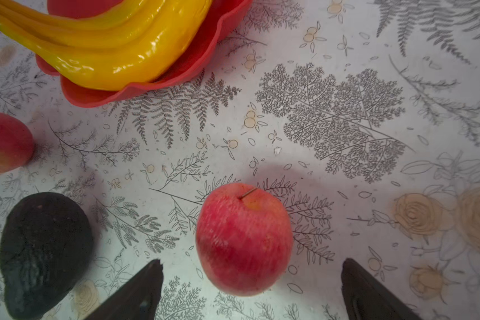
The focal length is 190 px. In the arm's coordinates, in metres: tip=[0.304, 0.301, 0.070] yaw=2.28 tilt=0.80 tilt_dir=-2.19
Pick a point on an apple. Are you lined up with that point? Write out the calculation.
Apple: at (243, 228)
Spot straight below the gripper: (253, 267)
Error right in the image ≈ -0.005 m
Error up in the image ≈ 0.019 m
Image right, in the arm's axes = (cos(yaw), sin(yaw)) = (cos(2.28), sin(2.28)) = (-0.651, 0.759)
Image up, in the arm's axes = (-sin(yaw), cos(yaw)) = (-0.759, -0.651)
Move = error right × image right + error up × image up = -0.005 × (-0.651, 0.759) + 0.019 × (-0.759, -0.651) = (-0.011, -0.016) m
New position = tip + move = (0.304, 0.301) + (-0.011, -0.016) = (0.293, 0.285) m
Length of the move = √((-0.011)² + (-0.016)²) = 0.019 m
Lined up (within 0.02 m)? 0.019 < 0.02, so yes
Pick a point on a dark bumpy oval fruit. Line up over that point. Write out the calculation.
Dark bumpy oval fruit: at (47, 238)
Spot straight below the gripper: (253, 267)
Error right in the image ≈ -0.167 m
Error up in the image ≈ 0.011 m
Image right, in the arm's axes = (cos(yaw), sin(yaw)) = (cos(2.28), sin(2.28)) = (-0.651, 0.759)
Image up, in the arm's axes = (-sin(yaw), cos(yaw)) = (-0.759, -0.651)
Move = error right × image right + error up × image up = -0.167 × (-0.651, 0.759) + 0.011 × (-0.759, -0.651) = (0.100, -0.134) m
New position = tip + move = (0.304, 0.301) + (0.100, -0.134) = (0.404, 0.167) m
Length of the move = √(0.100² + (-0.134)²) = 0.167 m
Lined up already (within 0.02 m)? 0.167 ≥ 0.02, so no
